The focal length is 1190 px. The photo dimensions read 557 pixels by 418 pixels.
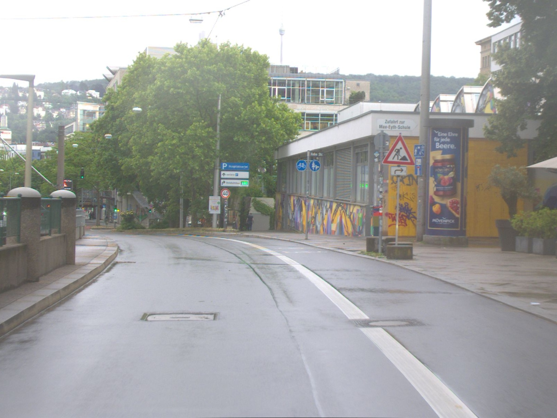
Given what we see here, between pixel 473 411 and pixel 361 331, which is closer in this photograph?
pixel 473 411

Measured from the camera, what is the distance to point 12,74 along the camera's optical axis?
19.6m

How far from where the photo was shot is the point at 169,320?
14.3 m

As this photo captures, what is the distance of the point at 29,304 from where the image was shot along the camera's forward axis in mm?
14501

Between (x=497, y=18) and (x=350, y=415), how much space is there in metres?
32.7

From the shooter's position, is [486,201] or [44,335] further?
[486,201]

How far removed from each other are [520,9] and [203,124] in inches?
1656

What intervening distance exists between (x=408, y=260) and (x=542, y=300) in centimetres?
990

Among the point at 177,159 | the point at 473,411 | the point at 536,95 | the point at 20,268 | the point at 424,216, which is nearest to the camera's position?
the point at 473,411

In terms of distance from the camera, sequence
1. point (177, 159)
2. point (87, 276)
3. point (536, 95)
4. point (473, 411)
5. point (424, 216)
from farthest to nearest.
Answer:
point (177, 159) > point (424, 216) > point (536, 95) > point (87, 276) > point (473, 411)

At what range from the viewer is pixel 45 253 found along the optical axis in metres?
17.8

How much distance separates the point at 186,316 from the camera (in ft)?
48.3

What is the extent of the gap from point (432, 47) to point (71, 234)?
21602mm

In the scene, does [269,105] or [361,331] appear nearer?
[361,331]

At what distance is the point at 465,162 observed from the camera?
38945mm

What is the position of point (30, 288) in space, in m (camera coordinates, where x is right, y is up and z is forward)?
(-3.47, -1.11, 16.72)

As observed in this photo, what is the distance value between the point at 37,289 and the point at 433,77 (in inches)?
1040

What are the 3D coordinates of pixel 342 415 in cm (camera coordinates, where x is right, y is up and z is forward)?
(43, -139, 811)

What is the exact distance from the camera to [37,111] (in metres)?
19.7

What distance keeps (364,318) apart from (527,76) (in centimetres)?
2573

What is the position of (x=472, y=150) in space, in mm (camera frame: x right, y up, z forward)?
(6362, 1912, 39042)

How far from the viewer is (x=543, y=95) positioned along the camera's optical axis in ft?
127

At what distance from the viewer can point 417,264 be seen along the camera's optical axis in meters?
24.8
